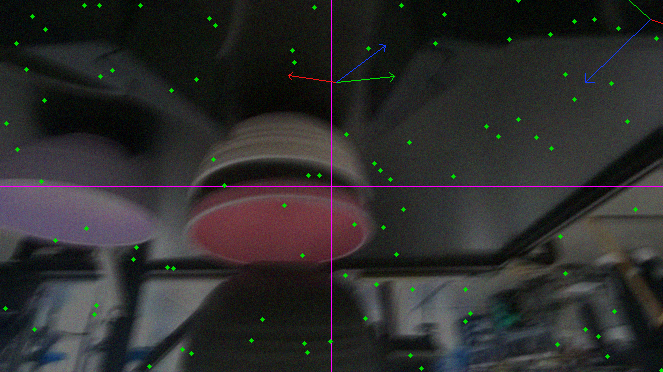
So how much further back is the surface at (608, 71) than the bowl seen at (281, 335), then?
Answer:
3.3 inches.
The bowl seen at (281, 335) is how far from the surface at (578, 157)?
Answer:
15.2 inches.
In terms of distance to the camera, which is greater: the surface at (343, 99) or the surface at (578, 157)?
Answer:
The surface at (578, 157).
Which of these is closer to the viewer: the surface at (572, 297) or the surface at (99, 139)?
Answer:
The surface at (99, 139).
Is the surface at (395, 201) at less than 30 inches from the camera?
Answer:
Yes.
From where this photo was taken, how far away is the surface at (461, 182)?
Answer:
18.0 inches.
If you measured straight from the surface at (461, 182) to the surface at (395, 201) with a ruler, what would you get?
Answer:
3.5 inches.
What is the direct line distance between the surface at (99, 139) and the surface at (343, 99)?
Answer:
9.4 inches.
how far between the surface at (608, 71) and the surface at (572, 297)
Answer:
194.8 inches.
